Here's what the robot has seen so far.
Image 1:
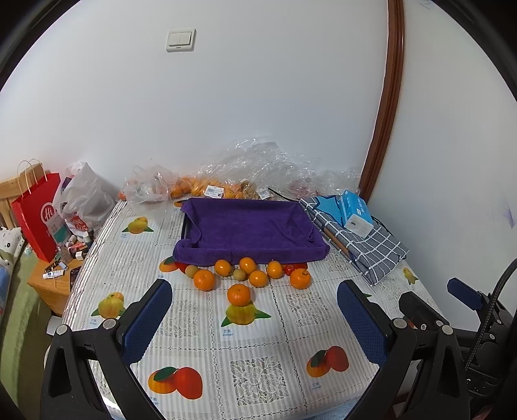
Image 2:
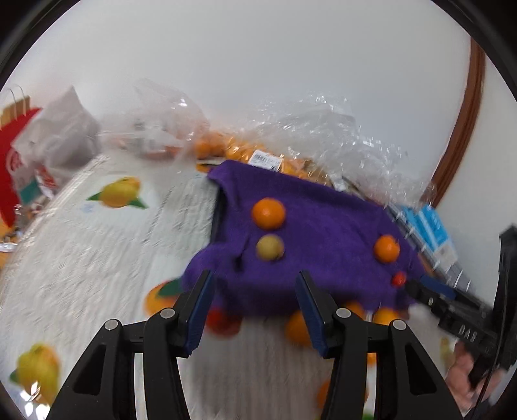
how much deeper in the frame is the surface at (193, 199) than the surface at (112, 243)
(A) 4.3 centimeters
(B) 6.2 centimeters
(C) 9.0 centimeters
C

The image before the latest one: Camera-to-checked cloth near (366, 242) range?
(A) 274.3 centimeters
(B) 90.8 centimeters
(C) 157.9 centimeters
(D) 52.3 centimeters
D

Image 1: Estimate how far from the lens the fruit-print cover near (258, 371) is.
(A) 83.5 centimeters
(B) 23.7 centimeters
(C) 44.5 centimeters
B

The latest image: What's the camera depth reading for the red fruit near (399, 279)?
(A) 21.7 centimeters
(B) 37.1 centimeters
A

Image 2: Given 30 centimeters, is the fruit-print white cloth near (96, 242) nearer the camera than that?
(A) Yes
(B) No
A

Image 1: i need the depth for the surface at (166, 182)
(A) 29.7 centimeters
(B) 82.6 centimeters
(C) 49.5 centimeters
C

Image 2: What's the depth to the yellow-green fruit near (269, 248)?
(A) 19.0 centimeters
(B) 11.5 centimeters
A

